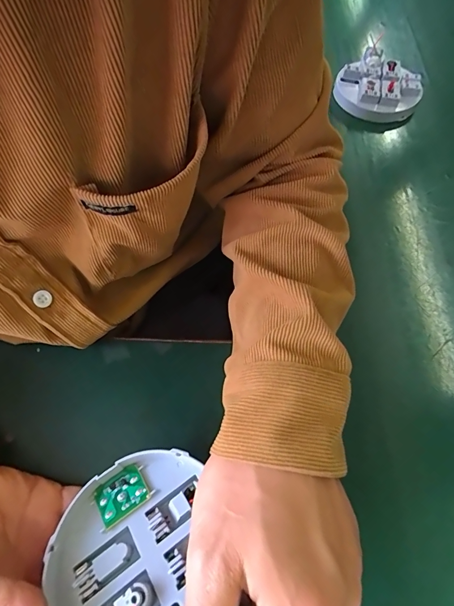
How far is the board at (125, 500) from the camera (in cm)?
21.1
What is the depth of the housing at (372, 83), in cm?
43.2
